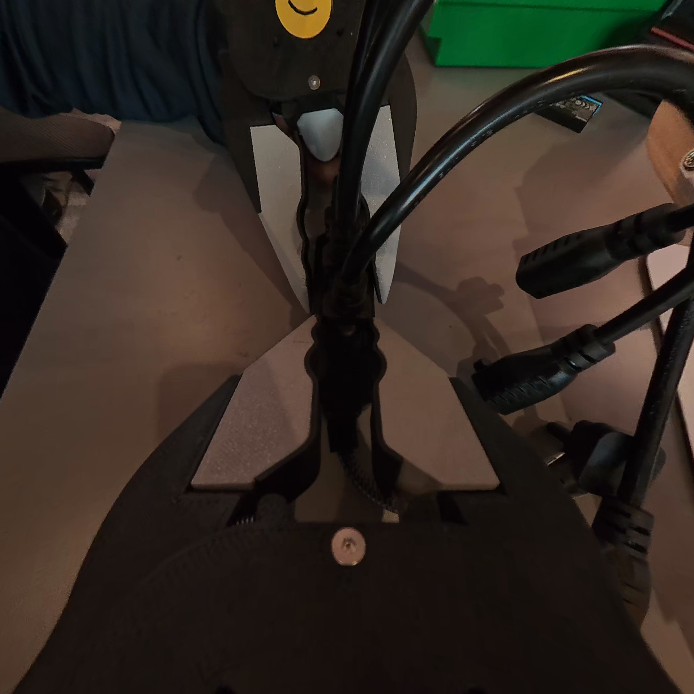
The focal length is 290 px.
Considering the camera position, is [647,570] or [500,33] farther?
[500,33]

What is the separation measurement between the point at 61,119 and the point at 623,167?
0.620 meters

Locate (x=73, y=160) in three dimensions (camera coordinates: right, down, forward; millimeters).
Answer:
(-312, -213, 333)

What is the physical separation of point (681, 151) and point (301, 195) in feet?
0.686

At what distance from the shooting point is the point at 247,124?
0.152m

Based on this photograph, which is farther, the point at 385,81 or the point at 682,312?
the point at 682,312

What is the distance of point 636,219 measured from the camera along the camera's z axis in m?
0.122

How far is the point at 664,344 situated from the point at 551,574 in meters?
0.134

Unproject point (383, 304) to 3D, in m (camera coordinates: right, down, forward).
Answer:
(0.026, -0.030, 0.206)

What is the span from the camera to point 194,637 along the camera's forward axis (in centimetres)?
4.0

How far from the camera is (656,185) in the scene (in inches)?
10.80

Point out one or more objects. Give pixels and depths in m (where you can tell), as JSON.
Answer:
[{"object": "green box", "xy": [526, 30], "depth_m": 0.307}, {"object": "braided cable", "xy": [356, 477]}, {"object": "table", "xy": [150, 300], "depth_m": 0.196}, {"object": "black adapter", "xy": [570, 112], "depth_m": 0.294}]

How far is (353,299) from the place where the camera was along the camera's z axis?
0.122 metres

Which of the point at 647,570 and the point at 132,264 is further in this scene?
the point at 132,264

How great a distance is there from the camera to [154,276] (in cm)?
20.4

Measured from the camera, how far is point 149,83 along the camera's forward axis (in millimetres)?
238

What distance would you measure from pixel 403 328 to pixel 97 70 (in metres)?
0.319

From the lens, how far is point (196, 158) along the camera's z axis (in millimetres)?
252
